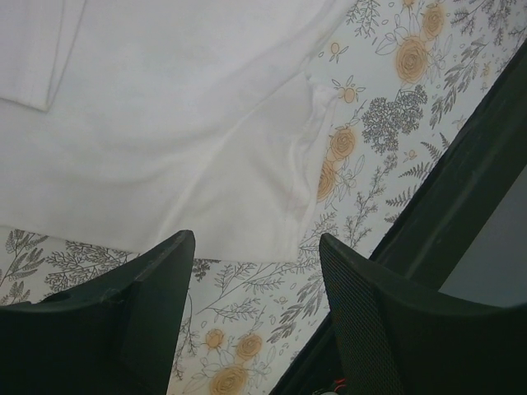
how far from the shirt at <165, 123> are the gripper tips right now
Answer in a sentence. The shirt at <165, 123> sits 128 mm from the gripper's fingertips.
